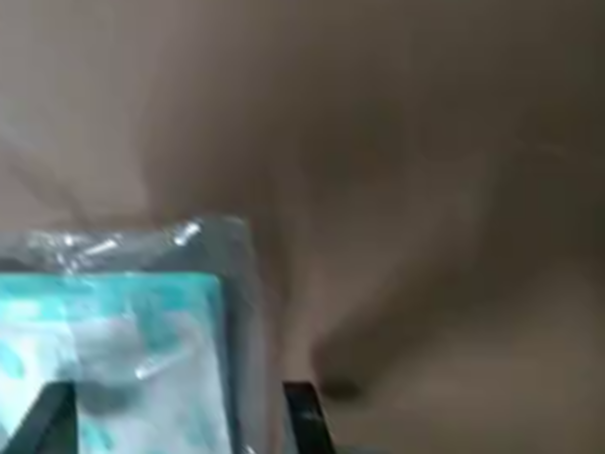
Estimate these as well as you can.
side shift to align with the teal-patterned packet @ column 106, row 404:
Left: 2 cm.
